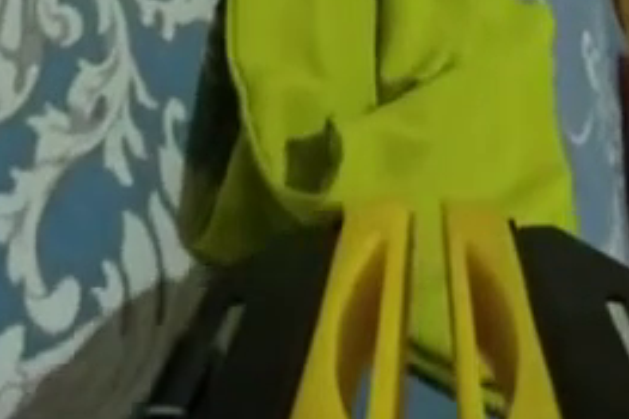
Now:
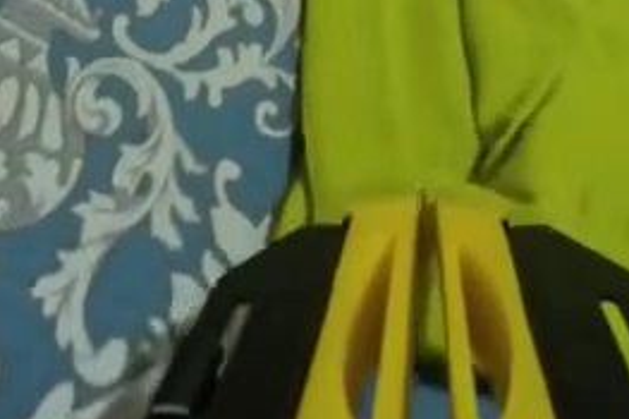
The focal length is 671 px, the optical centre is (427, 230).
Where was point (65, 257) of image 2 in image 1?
[19, 176]
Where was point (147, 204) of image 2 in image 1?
[101, 131]
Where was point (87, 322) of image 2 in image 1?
[39, 256]
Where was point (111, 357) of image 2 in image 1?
[63, 300]
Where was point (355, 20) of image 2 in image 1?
out of view
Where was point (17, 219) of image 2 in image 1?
out of view
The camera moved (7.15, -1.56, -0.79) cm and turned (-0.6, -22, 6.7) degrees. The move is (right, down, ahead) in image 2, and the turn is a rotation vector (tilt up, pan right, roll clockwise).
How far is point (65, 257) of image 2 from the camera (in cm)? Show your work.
Match in image 1: (19, 176)
Lens distortion: too large to triangulate
Estimated depth ≈ 19.3 cm
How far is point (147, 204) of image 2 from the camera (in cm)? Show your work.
Match in image 1: (101, 131)
Lens distortion: too large to triangulate
Estimated depth ≈ 21.7 cm
